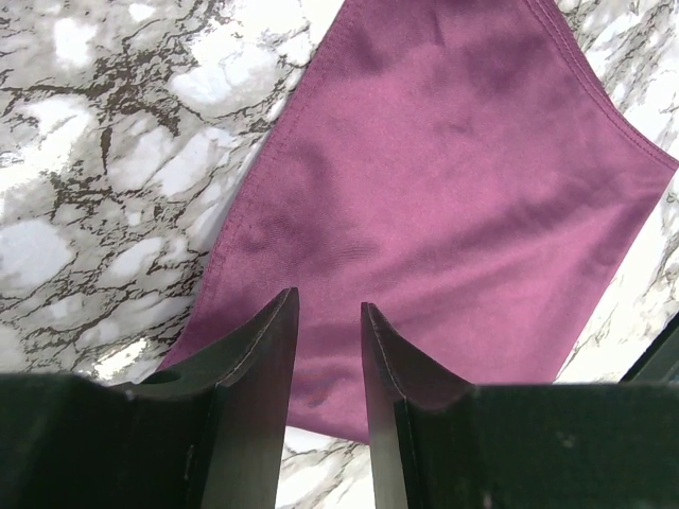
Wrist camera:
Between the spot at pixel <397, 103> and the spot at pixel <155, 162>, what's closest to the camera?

The spot at pixel <155, 162>

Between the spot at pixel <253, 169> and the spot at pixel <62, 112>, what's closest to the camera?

The spot at pixel <62, 112>

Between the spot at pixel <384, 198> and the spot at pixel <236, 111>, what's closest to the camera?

The spot at pixel <236, 111>

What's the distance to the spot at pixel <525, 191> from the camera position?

23.6 centimetres

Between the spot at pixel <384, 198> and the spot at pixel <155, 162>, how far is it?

9.8 centimetres

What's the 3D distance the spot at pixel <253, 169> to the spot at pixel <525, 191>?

15.7 centimetres

